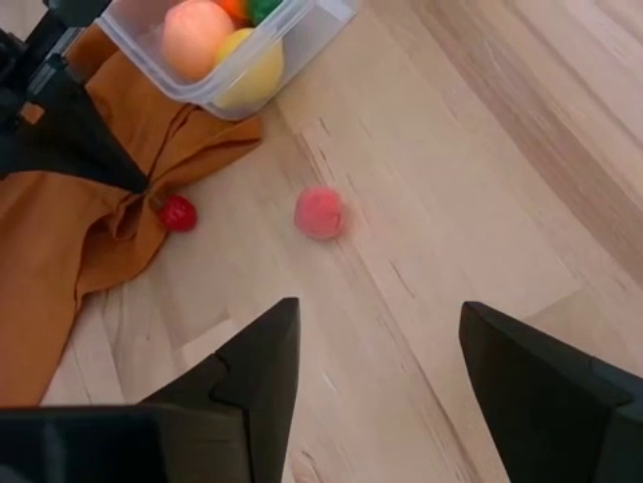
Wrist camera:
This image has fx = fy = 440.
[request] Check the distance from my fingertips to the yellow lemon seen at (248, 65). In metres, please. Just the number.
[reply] 0.201
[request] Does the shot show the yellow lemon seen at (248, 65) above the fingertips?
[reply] yes
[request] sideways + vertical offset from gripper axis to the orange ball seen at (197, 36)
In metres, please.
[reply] left: 0.101, up: 0.084
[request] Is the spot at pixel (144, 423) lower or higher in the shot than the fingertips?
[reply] lower
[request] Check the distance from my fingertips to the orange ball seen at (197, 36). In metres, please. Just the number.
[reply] 0.262
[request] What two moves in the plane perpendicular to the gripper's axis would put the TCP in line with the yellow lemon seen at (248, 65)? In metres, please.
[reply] left: 0.060, up: 0.065
